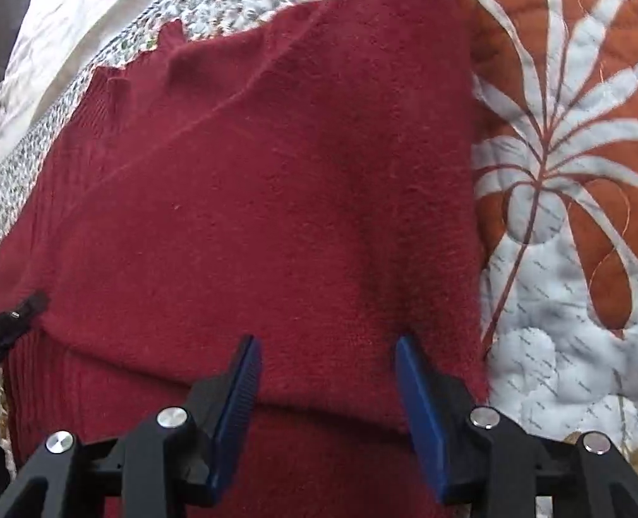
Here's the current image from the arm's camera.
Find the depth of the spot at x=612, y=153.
Depth: 87 millimetres.
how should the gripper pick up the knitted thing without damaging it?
pinch a thick fold gently and lift slowly so the knit doesn't snag or stretch.
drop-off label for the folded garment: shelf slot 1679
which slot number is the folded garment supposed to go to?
slot 1679
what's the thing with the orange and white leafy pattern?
a quilted bed cover
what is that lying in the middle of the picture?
it's a dark red knitted sweater, partly folded.
